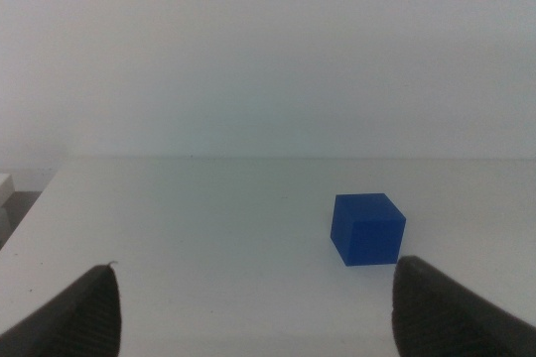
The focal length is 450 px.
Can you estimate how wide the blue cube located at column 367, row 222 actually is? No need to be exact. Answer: About 7 centimetres
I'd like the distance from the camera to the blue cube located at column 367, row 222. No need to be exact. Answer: About 41 centimetres
